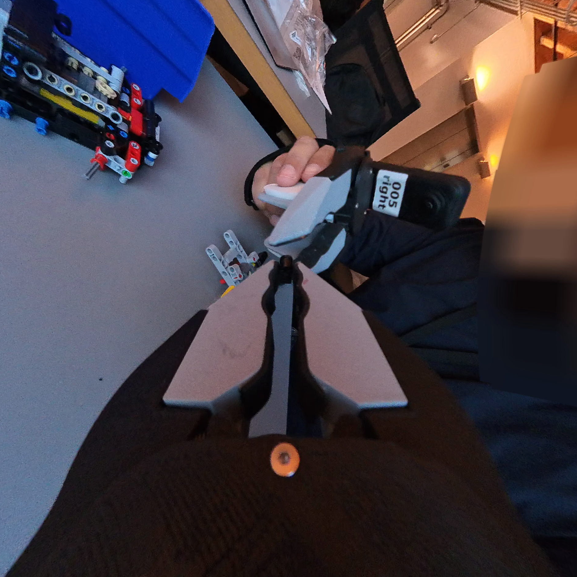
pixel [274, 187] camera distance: 0.184 meters.
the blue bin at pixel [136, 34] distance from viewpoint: 0.194 meters.
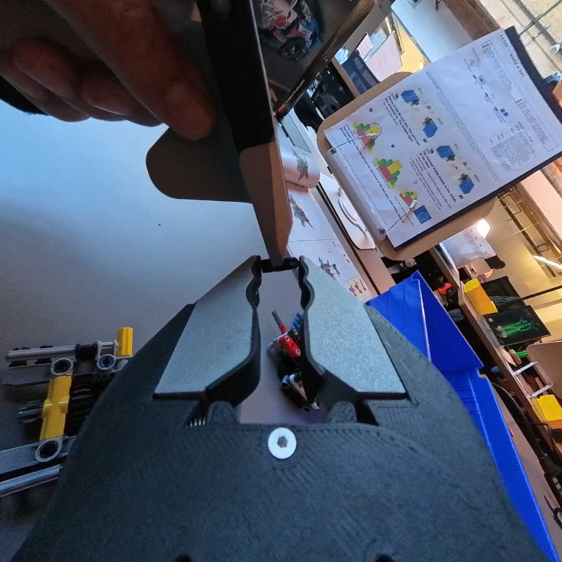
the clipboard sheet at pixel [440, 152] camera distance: 0.468 meters.
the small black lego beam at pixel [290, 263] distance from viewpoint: 0.138 meters.
